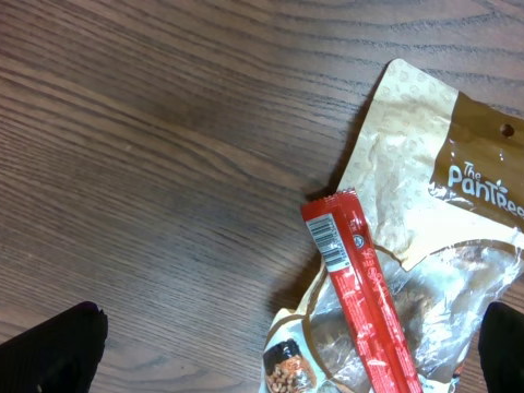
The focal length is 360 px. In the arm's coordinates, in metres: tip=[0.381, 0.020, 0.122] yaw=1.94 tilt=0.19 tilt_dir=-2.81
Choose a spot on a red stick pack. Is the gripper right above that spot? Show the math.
Red stick pack: pixel (334, 217)
Where the gripper would land: (284, 198)
Offset right in the picture ≈ 0.028 m
Offset up in the picture ≈ -0.007 m
Picture right, in the arm's axes = (cos(yaw), sin(yaw)) = (cos(1.94), sin(1.94)) = (-0.361, 0.933)
Picture up, in the arm's axes = (-sin(yaw), cos(yaw)) = (-0.933, -0.361)
Move = offset right * picture right + offset up * picture up = 0.028 * (-0.361, 0.933) + (-0.007) * (-0.933, -0.361) = (-0.004, 0.029) m
Goal = tip + move = (0.381, 0.020) + (-0.004, 0.029) = (0.377, 0.049) m
Length of the move = sqrt((-0.004)^2 + 0.029^2) = 0.029 m
Lined up (within 0.02 m)? 0.029 >= 0.02, so no
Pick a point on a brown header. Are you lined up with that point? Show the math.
Brown header: pixel (495, 162)
Where the gripper would land: (284, 198)
Offset right in the picture ≈ 0.115 m
Offset up in the picture ≈ 0.026 m
Picture right, in the arm's axes = (cos(yaw), sin(yaw)) = (cos(1.94), sin(1.94)) = (-0.361, 0.933)
Picture up, in the arm's axes = (-sin(yaw), cos(yaw)) = (-0.933, -0.361)
Move = offset right * picture right + offset up * picture up = 0.115 * (-0.361, 0.933) + 0.026 * (-0.933, -0.361) = (-0.066, 0.098) m
Goal = tip + move = (0.381, 0.020) + (-0.066, 0.098) = (0.315, 0.118) m
Length of the move = sqrt((-0.066)^2 + 0.098^2) = 0.118 m
Lined up (within 0.02 m)? 0.118 >= 0.02, so no
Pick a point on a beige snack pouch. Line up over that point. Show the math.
Beige snack pouch: pixel (479, 190)
Where the gripper would land: (284, 198)
Offset right in the picture ≈ 0.106 m
Offset up in the picture ≈ 0.011 m
Picture right, in the arm's axes = (cos(yaw), sin(yaw)) = (cos(1.94), sin(1.94)) = (-0.361, 0.933)
Picture up, in the arm's axes = (-sin(yaw), cos(yaw)) = (-0.933, -0.361)
Move = offset right * picture right + offset up * picture up = 0.106 * (-0.361, 0.933) + 0.011 * (-0.933, -0.361) = (-0.049, 0.095) m
Goal = tip + move = (0.381, 0.020) + (-0.049, 0.095) = (0.332, 0.115) m
Length of the move = sqrt((-0.049)^2 + 0.095^2) = 0.107 m
Lined up to begin with (within 0.02 m)? 0.107 >= 0.02, so no
